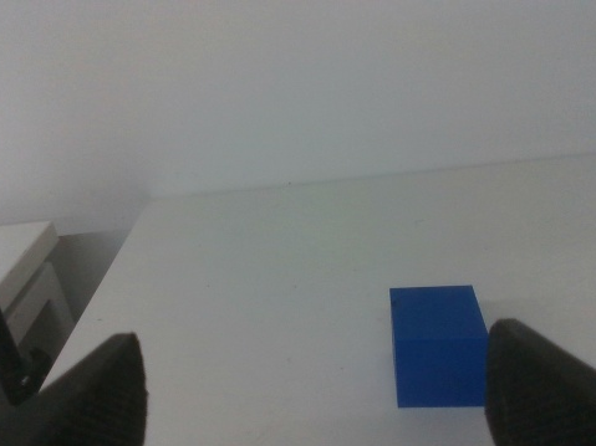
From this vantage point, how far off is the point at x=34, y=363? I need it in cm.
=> 49.5
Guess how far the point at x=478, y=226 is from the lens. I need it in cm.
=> 51.3
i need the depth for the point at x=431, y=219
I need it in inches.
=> 21.3
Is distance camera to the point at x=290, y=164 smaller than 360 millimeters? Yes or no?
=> No.
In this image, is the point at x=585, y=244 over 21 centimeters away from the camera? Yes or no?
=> Yes.
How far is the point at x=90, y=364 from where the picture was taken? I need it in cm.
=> 9.9
